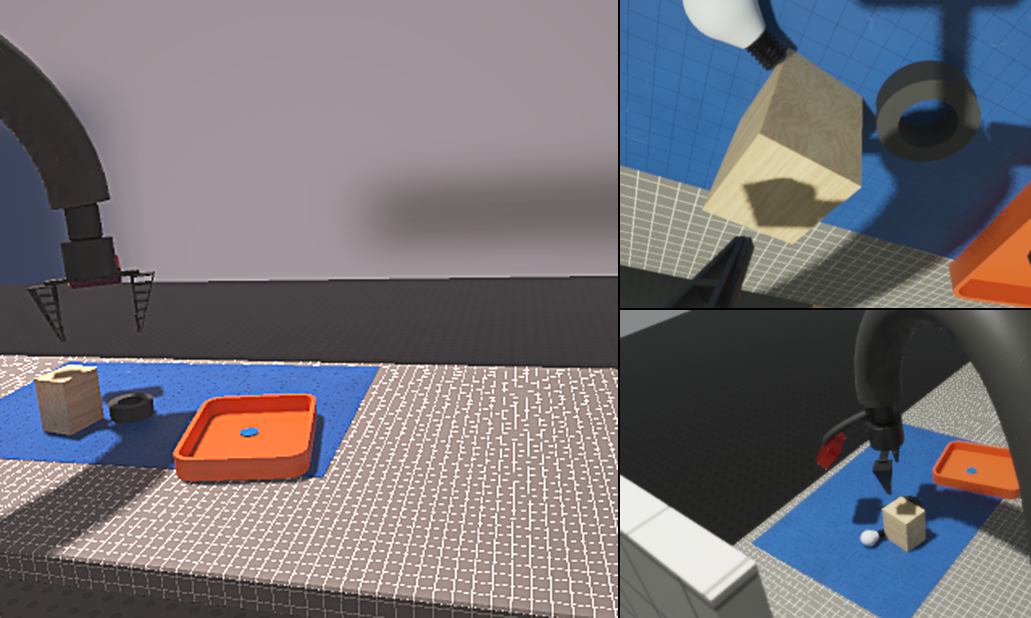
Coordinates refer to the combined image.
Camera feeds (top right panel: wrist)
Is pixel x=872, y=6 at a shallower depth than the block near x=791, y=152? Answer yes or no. No.
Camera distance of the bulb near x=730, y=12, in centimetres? 13.4 centimetres.
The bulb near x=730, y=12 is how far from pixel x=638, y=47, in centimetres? 7.1 centimetres.
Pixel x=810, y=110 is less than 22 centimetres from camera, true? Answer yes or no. Yes.
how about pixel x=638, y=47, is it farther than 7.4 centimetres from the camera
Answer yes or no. Yes.
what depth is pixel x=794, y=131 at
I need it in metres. 0.134 metres.
